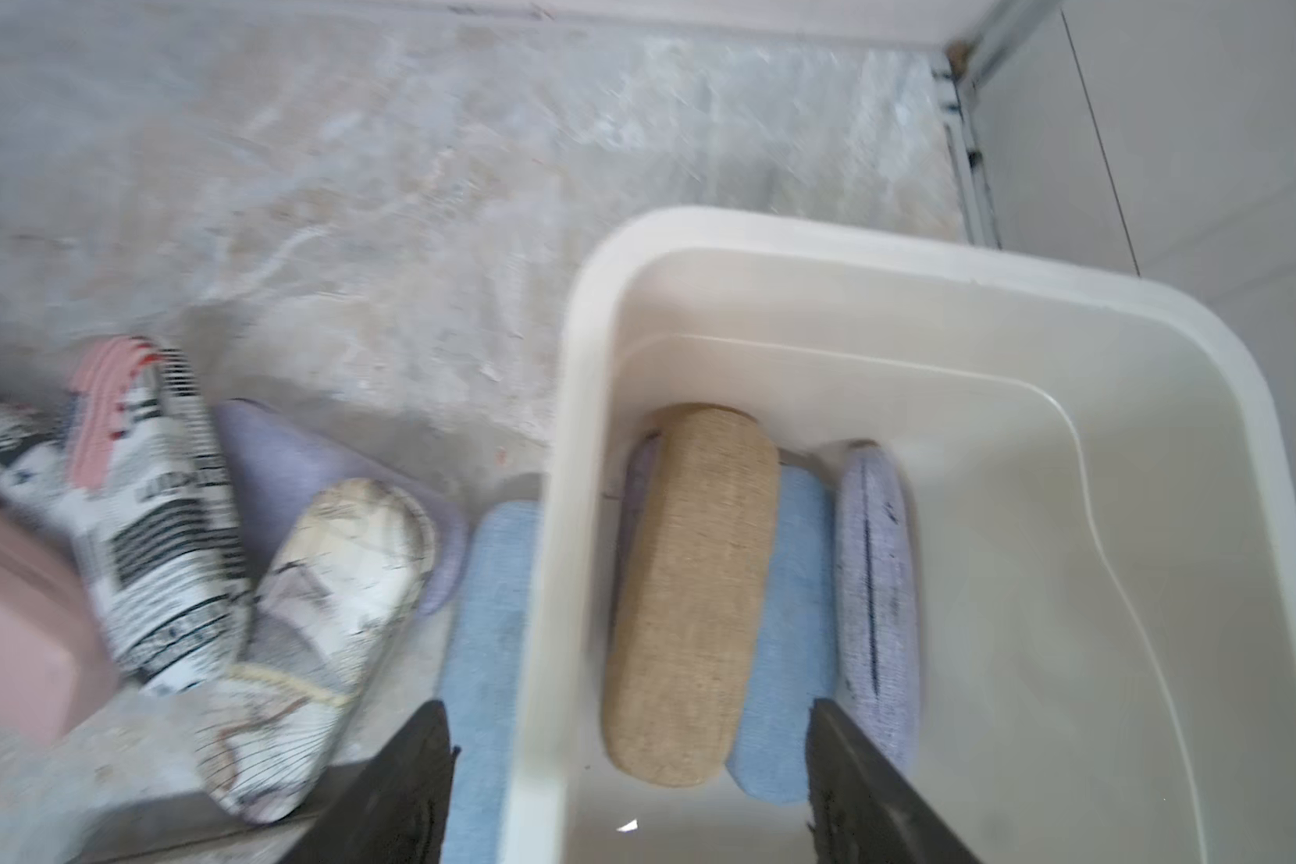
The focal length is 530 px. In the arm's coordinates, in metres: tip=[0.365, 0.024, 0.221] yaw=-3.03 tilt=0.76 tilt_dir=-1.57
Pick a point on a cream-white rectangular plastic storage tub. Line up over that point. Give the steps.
Cream-white rectangular plastic storage tub: at (544, 616)
Spot straight below the gripper: (584, 635)
Gap right in the picture ~ -0.016 m
Gap up in the picture ~ 0.016 m
Picture right, in the arm's axes = (cos(yaw), sin(yaw)) = (cos(-3.03), sin(-3.03)) = (-0.994, -0.111)
Picture up, in the arm's axes = (-sin(yaw), cos(yaw)) = (0.111, -0.994)
Move = gap right * picture right + gap up * picture up = -0.016 * (-0.994, -0.111) + 0.016 * (0.111, -0.994) = (0.018, -0.014) m
New position = tip + move = (0.365, 0.024) + (0.018, -0.014) = (0.383, 0.010) m
Distance to move = sqrt(0.018**2 + (-0.014)**2) = 0.023 m
Lined up before moving (within 0.02 m)? 0.023 >= 0.02, so no
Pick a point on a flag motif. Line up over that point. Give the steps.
Flag motif: at (146, 510)
Spot straight below the gripper: (584, 635)
Gap right in the picture ~ -0.193 m
Gap up in the picture ~ 0.051 m
Picture right, in the arm's axes = (cos(yaw), sin(yaw)) = (cos(-3.03), sin(-3.03)) = (-0.994, -0.111)
Picture up, in the arm's axes = (-sin(yaw), cos(yaw)) = (0.111, -0.994)
Move = gap right * picture right + gap up * picture up = -0.193 * (-0.994, -0.111) + 0.051 * (0.111, -0.994) = (0.198, -0.029) m
New position = tip + move = (0.365, 0.024) + (0.198, -0.029) = (0.563, -0.005) m
Distance to move = sqrt(0.198**2 + (-0.029)**2) = 0.200 m
Lined up before moving (within 0.02 m)? 0.200 >= 0.02, so no
